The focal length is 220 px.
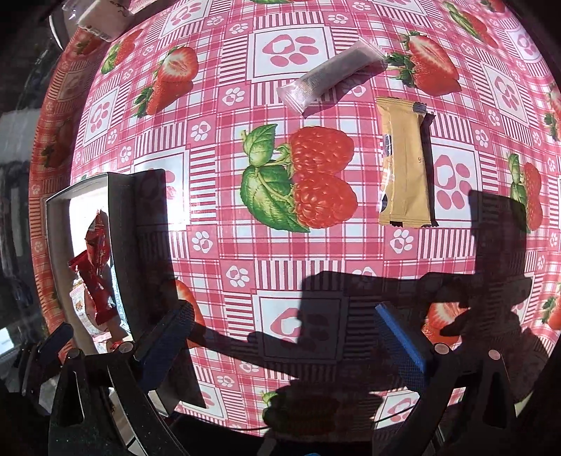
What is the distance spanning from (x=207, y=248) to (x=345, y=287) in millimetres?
123

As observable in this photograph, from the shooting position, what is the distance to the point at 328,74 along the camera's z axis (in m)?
0.135

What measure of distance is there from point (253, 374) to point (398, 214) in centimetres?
20.8

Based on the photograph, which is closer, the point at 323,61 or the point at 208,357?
the point at 323,61

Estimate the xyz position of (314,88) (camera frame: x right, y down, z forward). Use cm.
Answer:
(2.6, -11.5, 14.1)

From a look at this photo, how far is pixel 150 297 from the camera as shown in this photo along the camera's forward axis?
0.675 ft

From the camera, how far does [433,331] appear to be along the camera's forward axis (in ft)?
0.529

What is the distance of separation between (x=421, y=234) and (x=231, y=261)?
164mm

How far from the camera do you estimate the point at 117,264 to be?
0.537 feet

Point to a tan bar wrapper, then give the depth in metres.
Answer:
(405, 164), 0.138 metres

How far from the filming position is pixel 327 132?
0.157 m

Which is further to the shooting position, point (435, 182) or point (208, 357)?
point (208, 357)

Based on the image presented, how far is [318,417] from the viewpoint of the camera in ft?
0.633

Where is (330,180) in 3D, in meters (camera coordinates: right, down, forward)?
(0.038, -0.043, 0.163)

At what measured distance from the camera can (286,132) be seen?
0.162 m

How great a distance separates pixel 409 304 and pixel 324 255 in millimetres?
93

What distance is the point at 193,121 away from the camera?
173 millimetres
